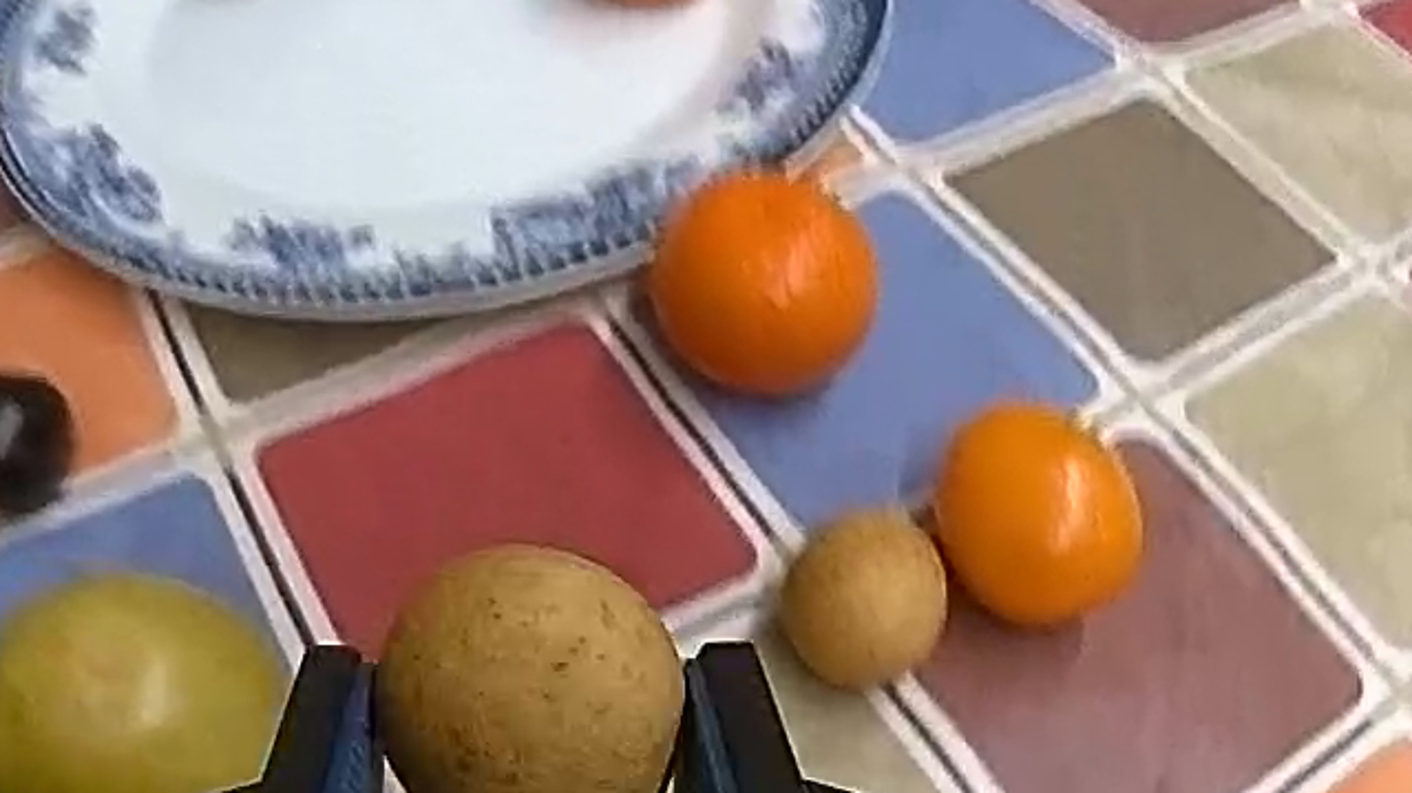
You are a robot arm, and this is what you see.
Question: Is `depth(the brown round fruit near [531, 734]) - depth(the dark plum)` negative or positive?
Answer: negative

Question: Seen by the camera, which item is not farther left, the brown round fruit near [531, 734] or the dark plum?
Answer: the brown round fruit

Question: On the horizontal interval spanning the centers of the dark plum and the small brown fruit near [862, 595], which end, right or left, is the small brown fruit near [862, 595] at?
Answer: right

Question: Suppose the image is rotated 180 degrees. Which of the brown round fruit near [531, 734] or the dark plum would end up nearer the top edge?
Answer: the brown round fruit

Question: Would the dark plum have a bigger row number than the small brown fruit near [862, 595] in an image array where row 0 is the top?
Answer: no

